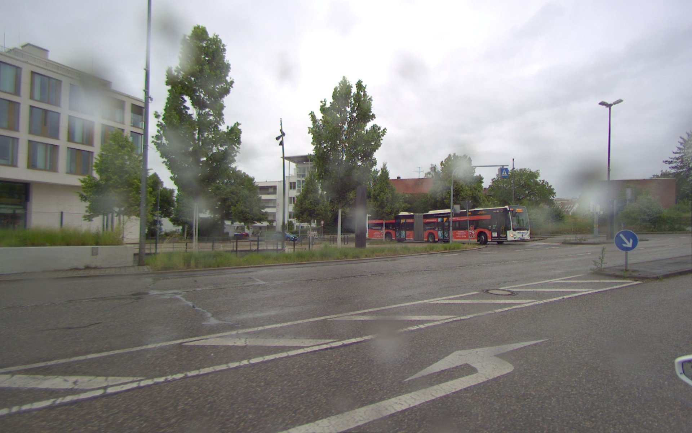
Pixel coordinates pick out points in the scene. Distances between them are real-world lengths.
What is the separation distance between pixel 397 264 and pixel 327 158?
6.49 metres

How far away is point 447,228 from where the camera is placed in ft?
107

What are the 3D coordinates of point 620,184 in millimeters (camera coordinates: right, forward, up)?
(59003, 77119, 7207)

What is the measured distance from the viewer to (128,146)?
2154 cm

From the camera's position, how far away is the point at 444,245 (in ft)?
64.4

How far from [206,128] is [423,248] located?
443 inches

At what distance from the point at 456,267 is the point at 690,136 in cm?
9125

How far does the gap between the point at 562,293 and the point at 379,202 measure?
2725cm

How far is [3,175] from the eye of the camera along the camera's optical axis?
33.4 meters

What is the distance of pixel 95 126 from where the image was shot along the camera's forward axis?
39888 millimetres

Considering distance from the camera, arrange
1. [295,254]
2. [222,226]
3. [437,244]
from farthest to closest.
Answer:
1. [222,226]
2. [437,244]
3. [295,254]

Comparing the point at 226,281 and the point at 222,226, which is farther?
the point at 222,226

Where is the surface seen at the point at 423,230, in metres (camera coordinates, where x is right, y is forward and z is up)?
(7.42, 35.16, -1.06)

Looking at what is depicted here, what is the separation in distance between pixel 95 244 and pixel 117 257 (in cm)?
69

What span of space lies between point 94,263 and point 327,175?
9.44m

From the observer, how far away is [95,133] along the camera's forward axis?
131 ft

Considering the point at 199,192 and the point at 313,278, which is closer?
the point at 313,278

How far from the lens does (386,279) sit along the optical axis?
348 inches

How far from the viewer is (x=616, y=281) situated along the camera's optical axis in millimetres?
8525

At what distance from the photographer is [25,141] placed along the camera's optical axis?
1352 inches

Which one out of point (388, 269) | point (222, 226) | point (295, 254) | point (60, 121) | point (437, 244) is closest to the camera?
point (388, 269)

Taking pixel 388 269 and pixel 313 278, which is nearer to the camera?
pixel 313 278

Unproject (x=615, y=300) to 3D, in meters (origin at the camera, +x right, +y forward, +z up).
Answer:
(5.03, 6.70, -1.47)
